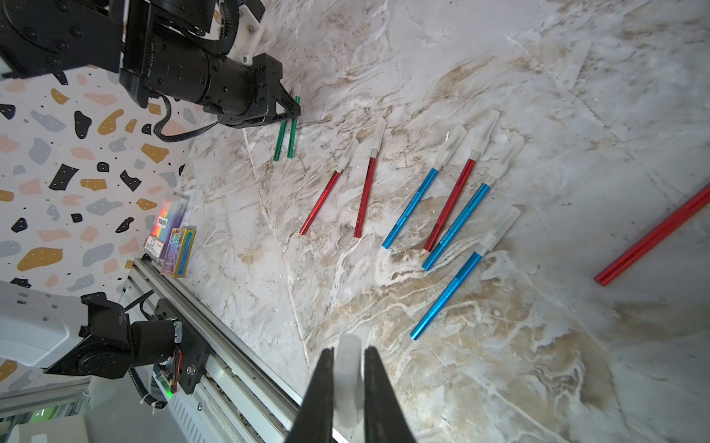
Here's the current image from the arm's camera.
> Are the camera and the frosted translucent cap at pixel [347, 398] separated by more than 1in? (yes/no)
Yes.
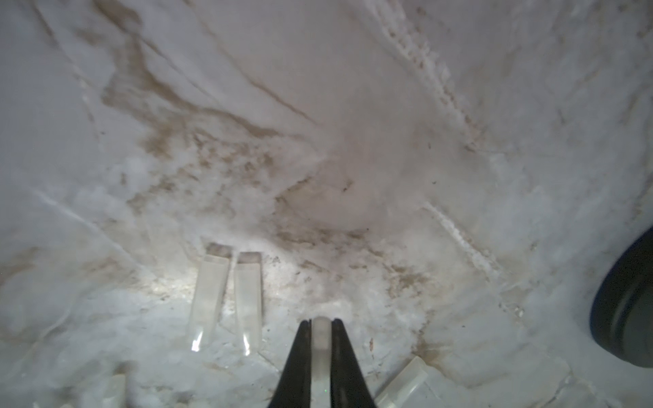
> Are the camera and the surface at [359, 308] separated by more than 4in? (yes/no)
Yes.
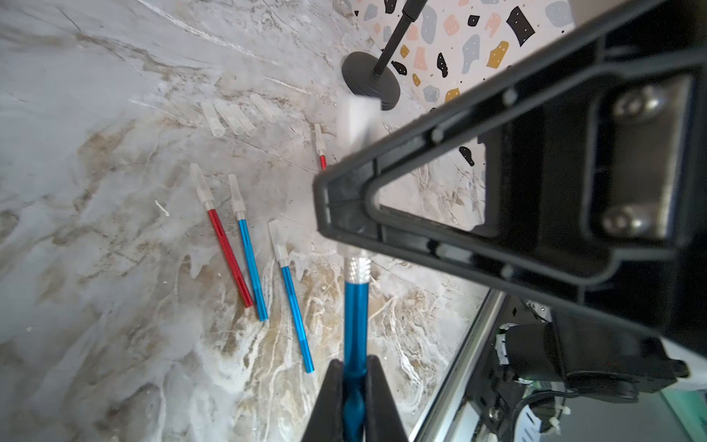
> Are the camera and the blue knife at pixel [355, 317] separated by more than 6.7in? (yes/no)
No.
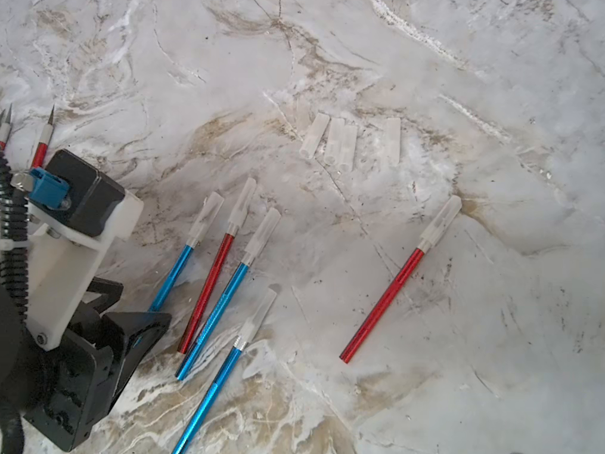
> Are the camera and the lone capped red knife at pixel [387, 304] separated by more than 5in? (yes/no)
Yes.
